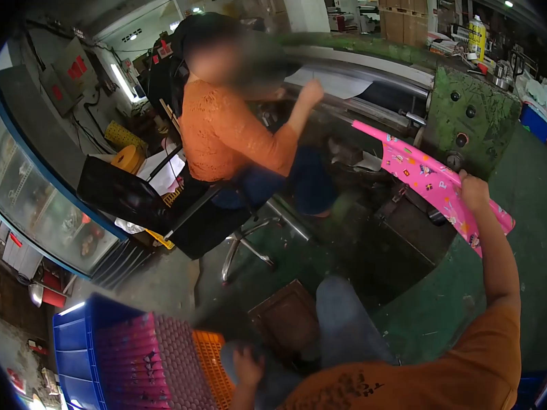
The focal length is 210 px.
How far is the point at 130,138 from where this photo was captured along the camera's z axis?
232.0 centimetres

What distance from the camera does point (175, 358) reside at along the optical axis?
19.89 inches

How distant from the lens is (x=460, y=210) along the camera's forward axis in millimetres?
389

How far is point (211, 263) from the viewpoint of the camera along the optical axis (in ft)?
4.37

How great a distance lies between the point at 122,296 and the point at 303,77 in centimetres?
203.5

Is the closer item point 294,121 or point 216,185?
point 294,121

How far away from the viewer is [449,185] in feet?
1.40

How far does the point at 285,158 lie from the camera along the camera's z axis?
1.982ft

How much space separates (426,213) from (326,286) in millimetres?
398

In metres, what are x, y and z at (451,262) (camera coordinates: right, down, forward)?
(1.123, 0.359, 0.933)

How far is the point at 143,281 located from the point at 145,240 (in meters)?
0.36

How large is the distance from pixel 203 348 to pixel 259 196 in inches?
30.50

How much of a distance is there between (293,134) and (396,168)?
1.131ft

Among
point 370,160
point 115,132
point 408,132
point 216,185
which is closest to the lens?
point 408,132

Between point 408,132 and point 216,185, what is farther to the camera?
point 216,185

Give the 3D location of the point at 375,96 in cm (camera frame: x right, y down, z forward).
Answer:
(48.6, -52.7, 82.9)

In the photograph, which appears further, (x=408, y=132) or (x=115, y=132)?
(x=115, y=132)

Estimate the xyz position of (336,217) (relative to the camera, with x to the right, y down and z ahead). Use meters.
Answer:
(0.318, 0.062, 1.027)

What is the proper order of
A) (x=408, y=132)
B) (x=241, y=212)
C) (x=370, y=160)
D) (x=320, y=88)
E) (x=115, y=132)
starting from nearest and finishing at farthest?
1. (x=408, y=132)
2. (x=320, y=88)
3. (x=241, y=212)
4. (x=370, y=160)
5. (x=115, y=132)

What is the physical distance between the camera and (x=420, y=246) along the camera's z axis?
47.8cm

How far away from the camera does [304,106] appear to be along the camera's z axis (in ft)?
2.00

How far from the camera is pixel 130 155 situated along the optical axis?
5.441ft

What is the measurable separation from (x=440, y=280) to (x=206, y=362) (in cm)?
132.1
